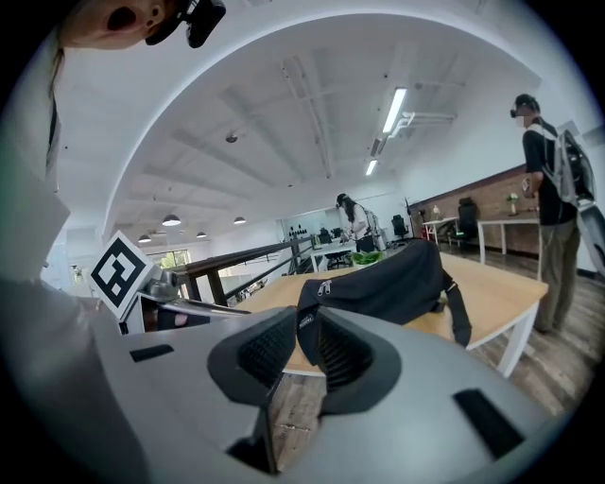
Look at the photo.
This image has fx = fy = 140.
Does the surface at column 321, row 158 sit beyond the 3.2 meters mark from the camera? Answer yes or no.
yes
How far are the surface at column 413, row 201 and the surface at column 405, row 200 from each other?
0.52 meters
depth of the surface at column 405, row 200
4.72 meters
